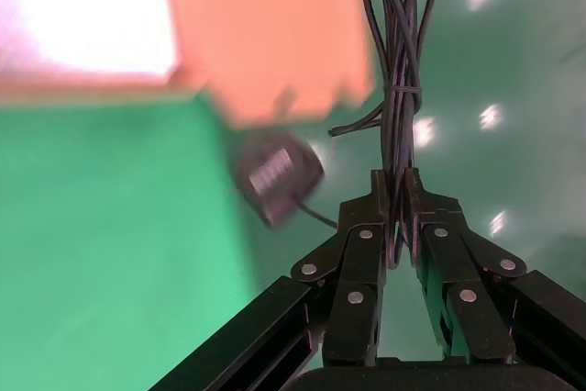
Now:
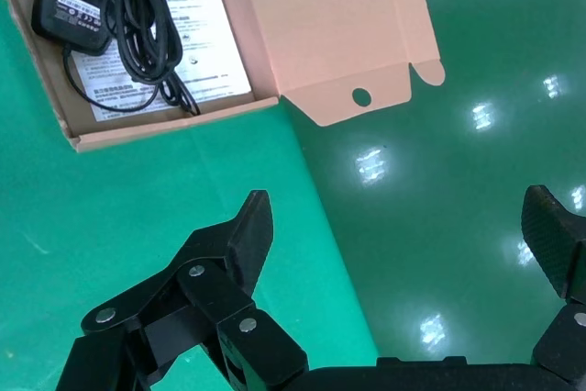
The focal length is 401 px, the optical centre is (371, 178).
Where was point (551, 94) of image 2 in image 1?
[483, 126]
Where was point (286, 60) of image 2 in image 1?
[228, 55]
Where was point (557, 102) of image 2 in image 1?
[487, 134]
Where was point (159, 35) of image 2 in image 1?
moved
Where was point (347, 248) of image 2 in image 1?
[264, 245]
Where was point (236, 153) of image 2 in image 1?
[163, 138]
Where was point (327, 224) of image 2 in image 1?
[248, 220]
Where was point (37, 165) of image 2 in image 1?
out of view
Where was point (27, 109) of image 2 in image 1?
out of view
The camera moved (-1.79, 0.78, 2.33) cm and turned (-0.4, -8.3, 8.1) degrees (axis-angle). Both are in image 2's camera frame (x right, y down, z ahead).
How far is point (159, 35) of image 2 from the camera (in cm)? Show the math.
Same point in image 1: it moved, so can't triangulate
Estimated depth ≈ 36.2 cm
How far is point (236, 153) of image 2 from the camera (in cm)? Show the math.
Same point in image 1: (163, 138)
Lens distortion: small
With the camera's turn undone = (163, 138) rotated by (0.4, 8.3, -8.1) degrees = (228, 162)
Parallax in y = 162 - 153 = 9 px, too small to triangulate
Estimated depth ≈ 42.6 cm
